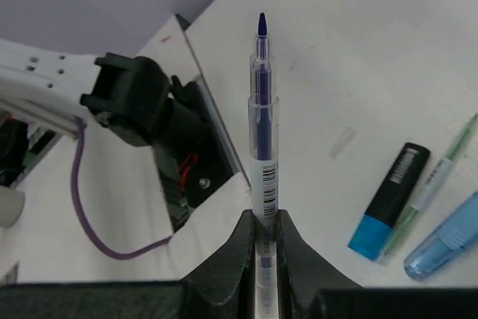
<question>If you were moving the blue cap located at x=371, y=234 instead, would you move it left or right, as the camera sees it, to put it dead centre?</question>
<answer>left</answer>
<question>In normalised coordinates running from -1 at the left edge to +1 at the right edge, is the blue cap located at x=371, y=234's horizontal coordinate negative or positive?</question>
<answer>positive</answer>
